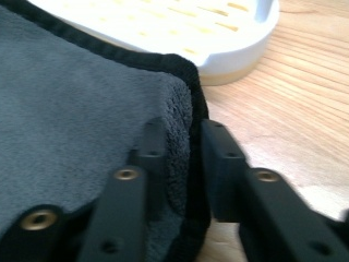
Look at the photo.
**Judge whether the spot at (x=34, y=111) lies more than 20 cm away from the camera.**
No

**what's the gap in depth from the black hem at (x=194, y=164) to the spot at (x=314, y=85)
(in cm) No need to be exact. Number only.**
3

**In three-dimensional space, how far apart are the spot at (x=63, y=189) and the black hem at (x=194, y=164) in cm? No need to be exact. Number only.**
5

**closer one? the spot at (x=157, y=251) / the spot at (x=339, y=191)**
spot at (x=157, y=251)

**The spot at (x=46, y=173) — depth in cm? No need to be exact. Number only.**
9

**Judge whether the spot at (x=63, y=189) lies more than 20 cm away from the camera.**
No

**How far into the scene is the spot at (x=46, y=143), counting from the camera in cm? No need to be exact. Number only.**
10

